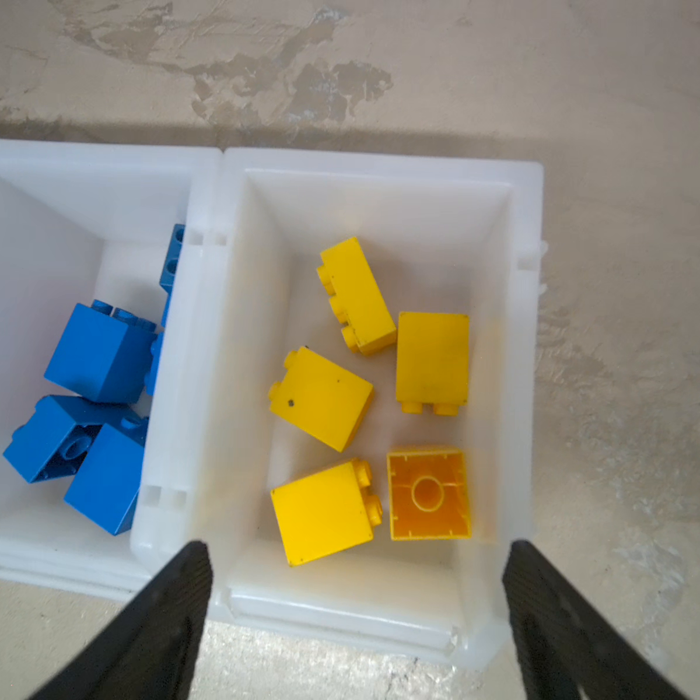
Input: If the camera photo were rotated 180 degrees, which side of the yellow brick at pixel [347, 278] would the blue brick at pixel [51, 443] appear on: left or right?
Output: right
Input: Which half, top or bottom, does the small blue lego at pixel [102, 356] occupy after the frame is given a three-quarter turn clockwise?
Output: bottom
Input: To line up the gripper with the blue brick at pixel [51, 443], which way, right or left, should the gripper be moved in the camera's view?
Output: left
Input: After a quarter turn counterclockwise, is the small blue lego at pixel [102, 356] below or above the yellow brick at pixel [347, 278]?
Output: below
Input: Ranking the objects by how close they appear to the image's bottom edge, closest first, does the yellow brick at pixel [347, 278] rank above the blue brick at pixel [51, 443]?
Output: no
Input: Suppose the image is mirrored top-to-bottom; is the blue brick at pixel [51, 443] then positioned lower in it than the yellow brick at pixel [347, 278]?
Output: no
